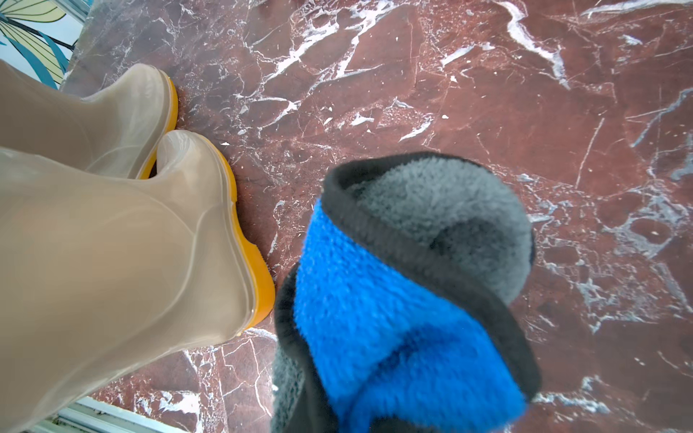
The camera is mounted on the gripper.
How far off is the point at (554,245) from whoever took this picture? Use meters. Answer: It's roughly 0.187 m from the lens.
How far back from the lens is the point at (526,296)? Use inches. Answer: About 7.3 in.
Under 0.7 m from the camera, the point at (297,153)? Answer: yes
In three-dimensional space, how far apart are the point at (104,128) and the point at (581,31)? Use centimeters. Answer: The distance is about 51.9 cm.
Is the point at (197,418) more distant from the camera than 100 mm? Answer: yes
